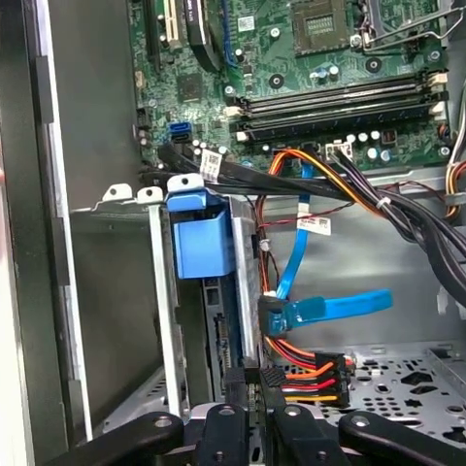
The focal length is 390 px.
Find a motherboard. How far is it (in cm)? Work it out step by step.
Position in the image: (248, 78)
Edges: (136, 84), (446, 84)
Apparent span = 446 − 136 = 310 px
True span ≈ 24.1 cm
Distance = focal length × true span / apparent span = 390 × 24.1 / 310 = 30.3 cm
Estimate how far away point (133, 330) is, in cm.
28.1
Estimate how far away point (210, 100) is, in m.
0.319
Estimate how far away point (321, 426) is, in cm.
11.0
